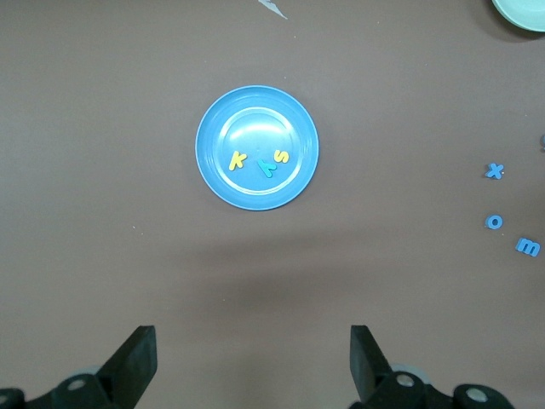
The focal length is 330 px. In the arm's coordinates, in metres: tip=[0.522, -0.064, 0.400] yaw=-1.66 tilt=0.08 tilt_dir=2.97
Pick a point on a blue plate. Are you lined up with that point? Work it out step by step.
Blue plate: at (256, 144)
Where the gripper would land: (270, 207)
Offset right in the picture ~ -0.020 m
Offset up in the picture ~ 0.104 m
Picture right, in the arm's axes = (cos(yaw), sin(yaw)) = (cos(-1.66), sin(-1.66)) = (-0.089, -0.996)
Picture up, in the arm's axes = (-sin(yaw), cos(yaw)) = (0.996, -0.089)
Move = offset right * picture right + offset up * picture up = -0.020 * (-0.089, -0.996) + 0.104 * (0.996, -0.089) = (0.105, 0.011) m
Target = tip + move = (0.522, -0.064) + (0.105, 0.011) = (0.627, -0.053) m
Distance to move = sqrt(0.105**2 + 0.011**2) = 0.106 m
Lined up (within 0.02 m)? 0.106 >= 0.02, so no
